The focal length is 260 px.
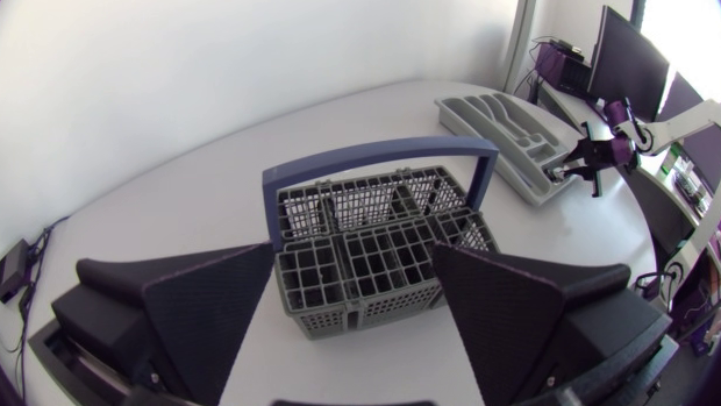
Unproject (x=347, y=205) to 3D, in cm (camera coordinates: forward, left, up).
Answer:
(29.2, 1.5, -0.3)

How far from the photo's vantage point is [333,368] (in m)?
0.27

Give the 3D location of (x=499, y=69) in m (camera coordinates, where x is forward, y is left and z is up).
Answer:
(1.141, -0.757, 0.701)

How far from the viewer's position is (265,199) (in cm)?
18.8

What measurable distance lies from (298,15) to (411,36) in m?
0.40

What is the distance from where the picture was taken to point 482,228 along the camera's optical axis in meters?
0.27

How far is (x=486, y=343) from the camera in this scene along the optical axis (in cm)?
6.7

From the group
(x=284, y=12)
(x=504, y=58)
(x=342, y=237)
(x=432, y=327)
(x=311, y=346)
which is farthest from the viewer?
(x=504, y=58)

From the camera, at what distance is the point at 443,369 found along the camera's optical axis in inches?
10.58

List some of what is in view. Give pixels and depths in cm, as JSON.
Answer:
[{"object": "blue handle", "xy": [272, 207], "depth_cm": 19.6}]

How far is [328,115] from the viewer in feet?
2.07

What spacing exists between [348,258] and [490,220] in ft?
0.99

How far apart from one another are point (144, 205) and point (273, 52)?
0.44 meters

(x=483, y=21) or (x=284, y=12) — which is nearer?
(x=284, y=12)

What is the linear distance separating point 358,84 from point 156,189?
24.10 inches

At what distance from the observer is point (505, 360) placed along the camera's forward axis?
5.7cm

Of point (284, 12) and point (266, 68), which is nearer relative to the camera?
point (284, 12)

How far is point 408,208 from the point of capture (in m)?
0.29
